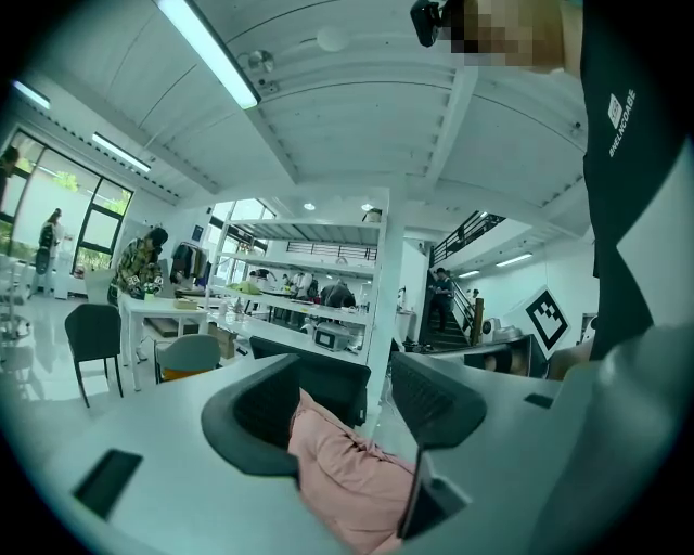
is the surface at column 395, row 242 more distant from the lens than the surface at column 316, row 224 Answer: yes
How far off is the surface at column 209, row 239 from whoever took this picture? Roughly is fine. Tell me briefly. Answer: It's about 533 cm away.
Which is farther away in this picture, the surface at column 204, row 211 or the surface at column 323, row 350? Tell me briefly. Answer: The surface at column 204, row 211 is deeper.
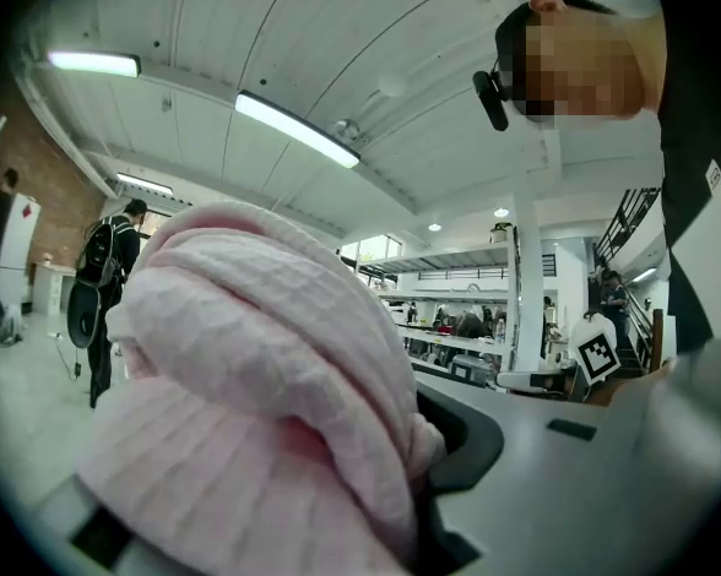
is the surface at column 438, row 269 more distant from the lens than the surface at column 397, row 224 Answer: no
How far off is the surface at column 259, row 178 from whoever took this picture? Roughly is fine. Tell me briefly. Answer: It's about 274 cm away.
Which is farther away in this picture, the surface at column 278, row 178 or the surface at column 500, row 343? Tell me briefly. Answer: The surface at column 278, row 178 is deeper.
